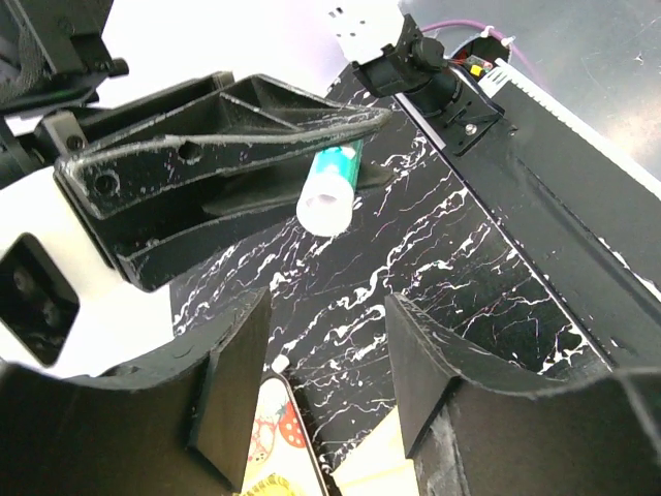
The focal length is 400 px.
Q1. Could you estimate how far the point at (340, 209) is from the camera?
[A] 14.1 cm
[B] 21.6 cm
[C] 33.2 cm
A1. A

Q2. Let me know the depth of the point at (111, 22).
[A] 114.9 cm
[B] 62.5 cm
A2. B

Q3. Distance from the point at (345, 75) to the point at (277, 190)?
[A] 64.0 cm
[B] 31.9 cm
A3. A

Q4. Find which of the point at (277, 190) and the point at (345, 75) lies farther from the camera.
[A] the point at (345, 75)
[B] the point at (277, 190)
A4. A

